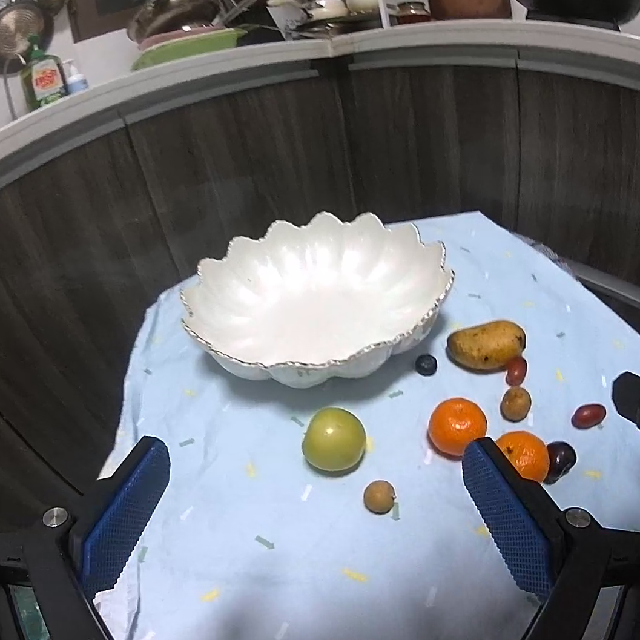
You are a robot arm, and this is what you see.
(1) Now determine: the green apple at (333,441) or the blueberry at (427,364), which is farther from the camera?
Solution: That would be the blueberry.
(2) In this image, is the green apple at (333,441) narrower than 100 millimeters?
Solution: yes
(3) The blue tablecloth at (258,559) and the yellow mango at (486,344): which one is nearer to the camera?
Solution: The blue tablecloth, it seems.
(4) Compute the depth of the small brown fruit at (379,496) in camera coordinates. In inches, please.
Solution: Depth: 9.1 inches.
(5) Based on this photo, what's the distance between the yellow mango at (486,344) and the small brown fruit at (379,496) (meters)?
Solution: About 0.166 meters, straight-line.
